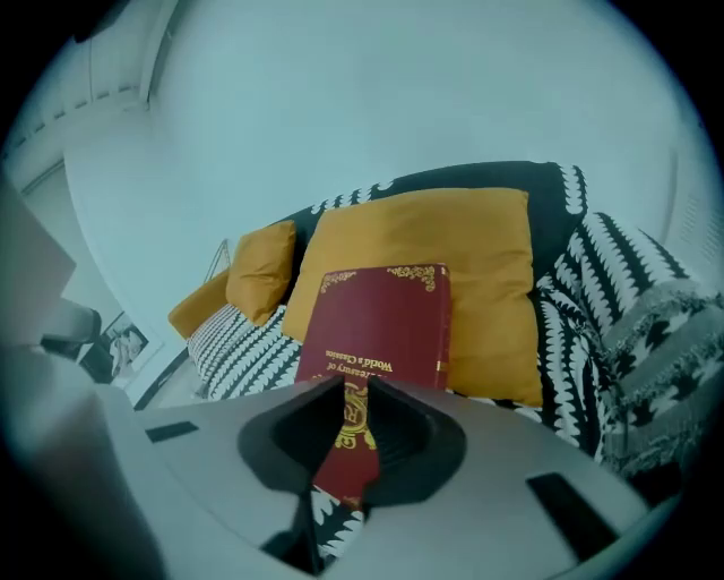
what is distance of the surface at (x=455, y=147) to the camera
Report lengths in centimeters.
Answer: Maybe 31.1 cm.
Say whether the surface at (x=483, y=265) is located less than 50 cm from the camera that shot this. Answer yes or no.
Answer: Yes.
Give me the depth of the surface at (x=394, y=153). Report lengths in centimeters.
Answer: Maybe 38.6 cm.
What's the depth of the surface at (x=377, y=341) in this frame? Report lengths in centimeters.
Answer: Looks like 16.2 cm.
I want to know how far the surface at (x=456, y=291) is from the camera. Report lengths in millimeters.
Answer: Close to 201 mm.
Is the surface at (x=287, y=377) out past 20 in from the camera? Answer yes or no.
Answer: No.
